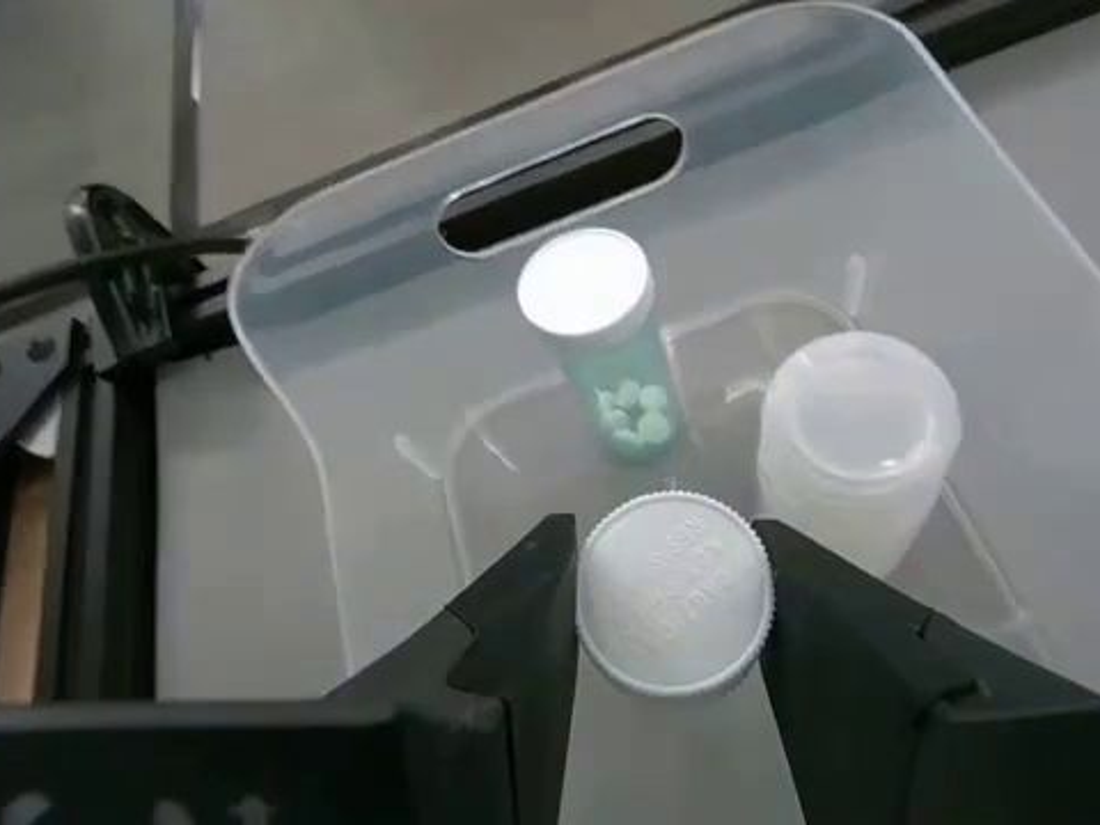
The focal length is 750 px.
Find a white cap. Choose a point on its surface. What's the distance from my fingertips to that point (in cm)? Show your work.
Where the fingertips would meet: pixel (668, 549), depth ≈ 11.0 cm
White cap: pixel (674, 594), depth ≈ 9.3 cm
Forward = object depth - fingertip depth = 9.3 - 11.0 = -1.7 cm
Right of the fingertips ≈ -0.1 cm
Down from the fingertips ≈ 0.3 cm
Total distance = sqrt(forward^2 + right^2 + down^2) = sqrt((-1.7)^2 + (-0.1)^2 + 0.3^2) = 1.7 cm
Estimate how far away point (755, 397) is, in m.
0.199
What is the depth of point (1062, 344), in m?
0.187
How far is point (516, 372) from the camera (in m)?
0.220
